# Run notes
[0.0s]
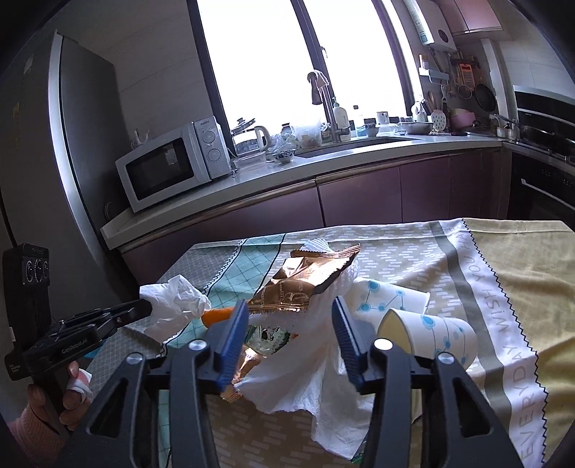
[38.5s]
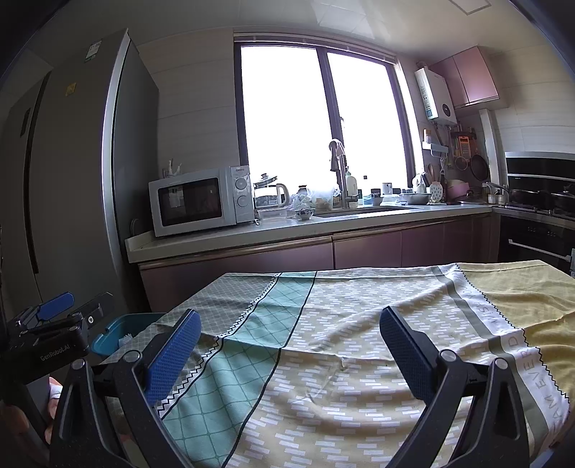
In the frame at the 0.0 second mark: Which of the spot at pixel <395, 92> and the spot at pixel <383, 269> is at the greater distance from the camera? spot at pixel <395, 92>
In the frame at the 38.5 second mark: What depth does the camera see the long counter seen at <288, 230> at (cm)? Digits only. 75.6
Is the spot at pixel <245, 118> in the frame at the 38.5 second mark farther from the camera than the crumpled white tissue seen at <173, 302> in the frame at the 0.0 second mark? yep
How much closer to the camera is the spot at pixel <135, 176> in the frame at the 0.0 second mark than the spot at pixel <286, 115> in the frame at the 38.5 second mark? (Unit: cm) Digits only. 62.5
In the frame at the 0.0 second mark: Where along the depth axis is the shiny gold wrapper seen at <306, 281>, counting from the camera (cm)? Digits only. 16.3
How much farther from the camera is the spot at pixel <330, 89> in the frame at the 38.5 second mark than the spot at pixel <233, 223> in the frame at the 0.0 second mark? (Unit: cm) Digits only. 66.1
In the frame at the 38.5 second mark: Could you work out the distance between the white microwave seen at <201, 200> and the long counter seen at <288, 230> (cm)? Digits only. 39.1
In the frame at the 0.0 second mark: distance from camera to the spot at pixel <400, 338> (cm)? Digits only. 12.1
